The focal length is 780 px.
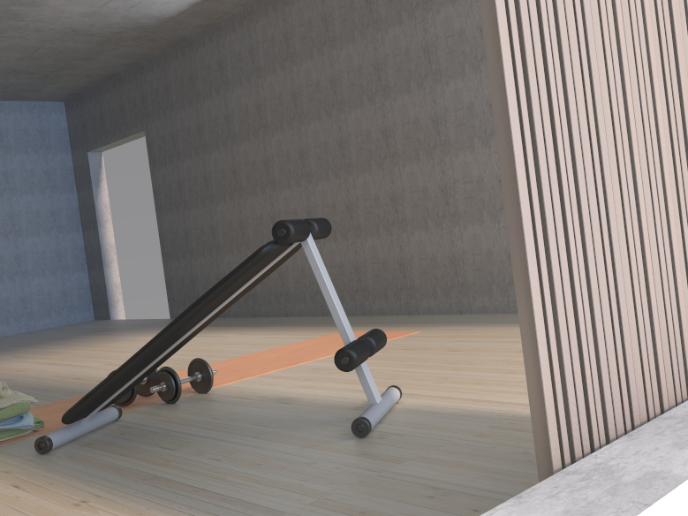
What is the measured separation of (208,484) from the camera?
2294mm

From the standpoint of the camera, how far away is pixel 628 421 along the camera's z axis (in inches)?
56.3

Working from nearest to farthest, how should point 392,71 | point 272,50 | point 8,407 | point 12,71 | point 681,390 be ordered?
point 681,390 → point 8,407 → point 392,71 → point 272,50 → point 12,71

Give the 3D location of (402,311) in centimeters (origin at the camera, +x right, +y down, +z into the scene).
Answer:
(44, 41, 597)

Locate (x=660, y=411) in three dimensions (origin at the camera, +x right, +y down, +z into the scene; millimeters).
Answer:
(611, 296, 1507)

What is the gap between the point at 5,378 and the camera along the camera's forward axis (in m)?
5.31

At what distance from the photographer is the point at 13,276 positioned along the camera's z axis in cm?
932

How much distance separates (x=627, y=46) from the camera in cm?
153

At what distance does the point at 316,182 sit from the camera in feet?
21.4

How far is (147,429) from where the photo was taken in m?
3.14

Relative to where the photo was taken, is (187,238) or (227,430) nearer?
(227,430)

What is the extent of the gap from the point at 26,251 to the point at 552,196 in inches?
359

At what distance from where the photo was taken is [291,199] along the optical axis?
22.3 feet

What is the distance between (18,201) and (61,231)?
620mm

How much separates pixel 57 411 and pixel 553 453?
3.10 metres

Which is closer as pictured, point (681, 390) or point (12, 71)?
point (681, 390)

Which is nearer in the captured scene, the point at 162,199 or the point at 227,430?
the point at 227,430

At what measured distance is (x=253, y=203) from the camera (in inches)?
283

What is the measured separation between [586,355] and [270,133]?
228 inches

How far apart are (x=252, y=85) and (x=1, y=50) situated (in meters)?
2.41

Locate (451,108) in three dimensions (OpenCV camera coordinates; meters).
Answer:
(0.74, -1.03, 5.39)

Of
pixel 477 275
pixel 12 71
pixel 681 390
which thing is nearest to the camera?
pixel 681 390

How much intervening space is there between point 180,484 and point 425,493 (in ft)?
2.56
